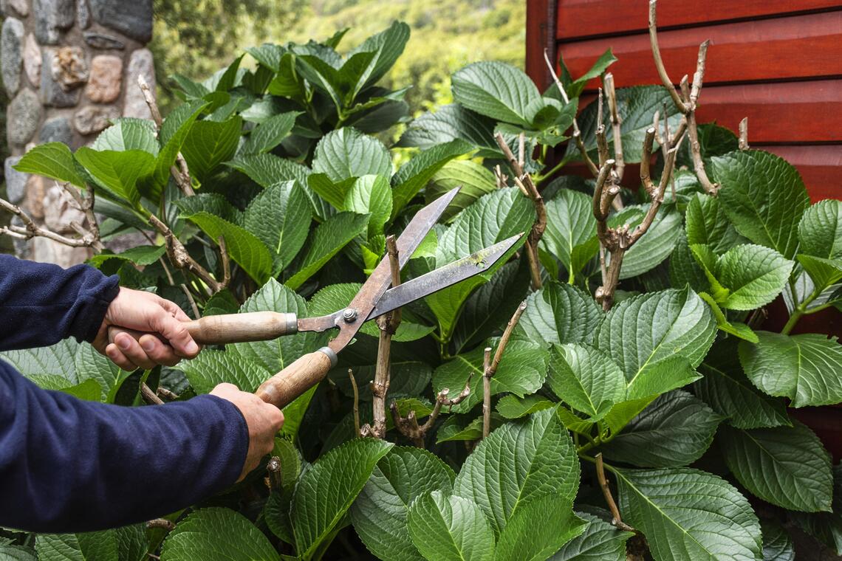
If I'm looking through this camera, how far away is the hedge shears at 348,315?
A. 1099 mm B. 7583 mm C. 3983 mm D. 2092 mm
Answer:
A
